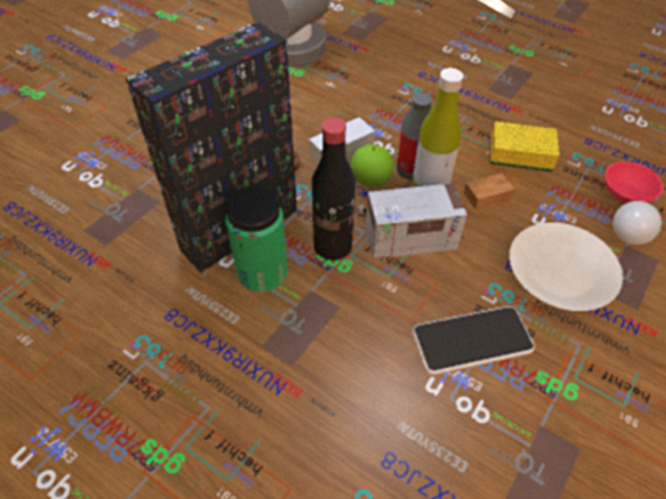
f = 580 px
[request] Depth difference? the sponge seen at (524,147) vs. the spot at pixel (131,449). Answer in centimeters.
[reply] 28.2 cm
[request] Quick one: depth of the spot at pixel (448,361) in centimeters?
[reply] 74.8 cm
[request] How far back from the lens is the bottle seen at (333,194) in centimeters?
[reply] 75.3 cm
